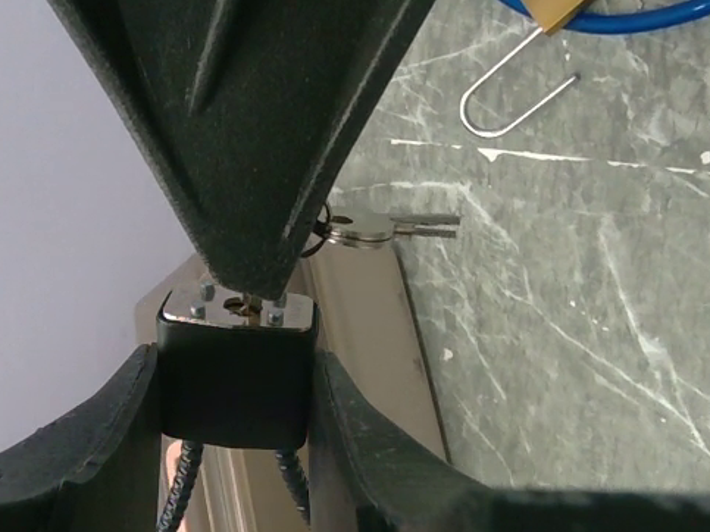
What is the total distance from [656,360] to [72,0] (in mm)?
431

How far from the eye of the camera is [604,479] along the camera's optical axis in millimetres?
465

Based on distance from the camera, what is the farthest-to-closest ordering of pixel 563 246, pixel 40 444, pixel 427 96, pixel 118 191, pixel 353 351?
pixel 118 191, pixel 427 96, pixel 353 351, pixel 563 246, pixel 40 444

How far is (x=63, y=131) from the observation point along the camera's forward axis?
592 millimetres

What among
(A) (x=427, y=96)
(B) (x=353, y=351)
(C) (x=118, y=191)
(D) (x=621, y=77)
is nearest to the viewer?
(D) (x=621, y=77)

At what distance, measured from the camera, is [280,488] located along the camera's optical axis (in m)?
0.487

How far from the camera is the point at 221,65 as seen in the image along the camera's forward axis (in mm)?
90

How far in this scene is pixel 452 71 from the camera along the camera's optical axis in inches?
21.97

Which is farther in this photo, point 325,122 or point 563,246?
point 563,246

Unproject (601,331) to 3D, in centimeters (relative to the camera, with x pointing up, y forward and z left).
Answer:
(-4.5, 46.1, -16.8)

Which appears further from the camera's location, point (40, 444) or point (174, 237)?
point (174, 237)

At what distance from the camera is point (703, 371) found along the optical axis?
16.11 inches

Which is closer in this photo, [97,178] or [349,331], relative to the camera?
[349,331]

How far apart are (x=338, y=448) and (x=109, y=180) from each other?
608mm

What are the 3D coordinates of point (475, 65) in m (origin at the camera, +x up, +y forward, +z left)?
(0.163, 0.538, -0.096)

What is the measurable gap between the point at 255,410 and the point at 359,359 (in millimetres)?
416

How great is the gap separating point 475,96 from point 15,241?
44.8 cm

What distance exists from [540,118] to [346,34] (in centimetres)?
43.2

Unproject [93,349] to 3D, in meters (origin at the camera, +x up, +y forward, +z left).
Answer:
(-0.091, 0.661, 0.286)

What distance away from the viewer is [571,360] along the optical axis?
0.481 meters

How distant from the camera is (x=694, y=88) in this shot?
1.330ft

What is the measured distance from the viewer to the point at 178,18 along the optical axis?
0.086m

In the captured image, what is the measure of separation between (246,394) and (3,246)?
55.5 cm
